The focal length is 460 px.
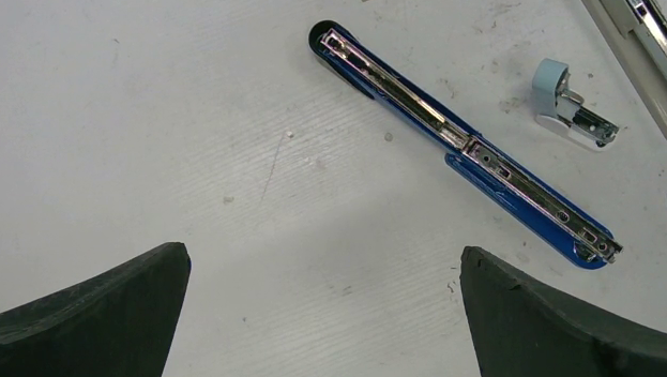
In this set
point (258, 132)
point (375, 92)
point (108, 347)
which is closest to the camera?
point (108, 347)

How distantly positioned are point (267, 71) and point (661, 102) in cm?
30.9

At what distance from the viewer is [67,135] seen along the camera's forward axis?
0.38 meters

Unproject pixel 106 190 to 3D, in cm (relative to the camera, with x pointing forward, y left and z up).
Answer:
(37.6, 18.4, -0.1)

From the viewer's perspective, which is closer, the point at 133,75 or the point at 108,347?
the point at 108,347

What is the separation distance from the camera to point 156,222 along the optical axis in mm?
376

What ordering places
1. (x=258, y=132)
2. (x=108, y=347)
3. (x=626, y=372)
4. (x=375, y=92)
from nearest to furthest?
(x=626, y=372) < (x=108, y=347) < (x=375, y=92) < (x=258, y=132)

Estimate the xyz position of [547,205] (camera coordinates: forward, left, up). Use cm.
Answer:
(33.9, -15.8, -1.2)

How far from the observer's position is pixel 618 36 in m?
0.35

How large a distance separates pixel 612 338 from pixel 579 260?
1.061ft

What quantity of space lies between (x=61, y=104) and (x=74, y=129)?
0.02m

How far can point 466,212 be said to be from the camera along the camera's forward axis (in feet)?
1.21

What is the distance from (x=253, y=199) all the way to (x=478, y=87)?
0.20 metres

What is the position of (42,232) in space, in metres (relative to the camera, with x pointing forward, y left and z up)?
(0.379, 0.239, -0.036)

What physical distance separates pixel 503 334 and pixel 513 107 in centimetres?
29.4

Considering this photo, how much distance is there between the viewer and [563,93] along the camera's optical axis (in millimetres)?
341

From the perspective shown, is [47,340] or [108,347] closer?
[47,340]

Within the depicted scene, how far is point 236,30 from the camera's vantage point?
1.215 ft

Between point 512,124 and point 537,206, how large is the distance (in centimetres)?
7.0

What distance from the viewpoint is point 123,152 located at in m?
0.38

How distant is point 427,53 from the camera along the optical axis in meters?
0.37

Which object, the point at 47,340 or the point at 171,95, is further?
the point at 171,95

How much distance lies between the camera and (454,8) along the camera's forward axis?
1.200 ft
